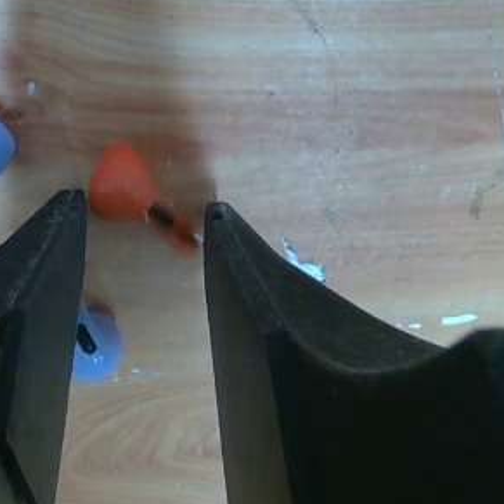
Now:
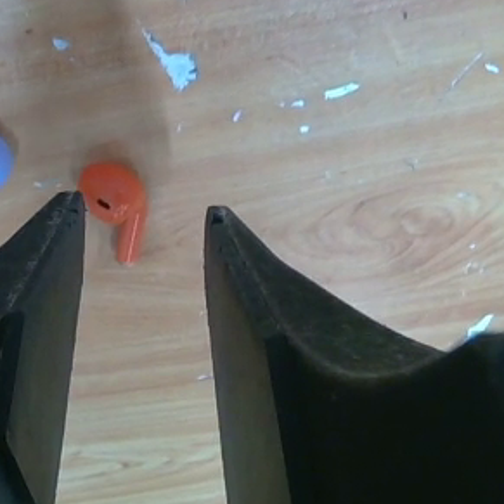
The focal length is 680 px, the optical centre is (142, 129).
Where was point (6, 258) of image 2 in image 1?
on the gripper
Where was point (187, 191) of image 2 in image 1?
hidden
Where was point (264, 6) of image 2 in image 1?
[404, 231]
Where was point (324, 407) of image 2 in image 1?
on the gripper
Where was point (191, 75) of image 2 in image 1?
hidden
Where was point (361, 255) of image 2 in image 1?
hidden
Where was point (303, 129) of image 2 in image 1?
hidden
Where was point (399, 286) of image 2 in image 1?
out of view
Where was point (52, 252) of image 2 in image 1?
on the gripper
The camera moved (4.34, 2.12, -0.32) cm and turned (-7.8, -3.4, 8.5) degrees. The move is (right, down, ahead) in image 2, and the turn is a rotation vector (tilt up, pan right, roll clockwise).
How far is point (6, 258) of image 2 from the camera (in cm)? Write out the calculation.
Same point in image 1: it moves with the camera, so can't triangulate
Depth by eye ≈ 10.5 cm
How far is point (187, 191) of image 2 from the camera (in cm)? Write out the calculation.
Same point in image 1: hidden, so can't triangulate
Depth by eye ≈ 18.1 cm
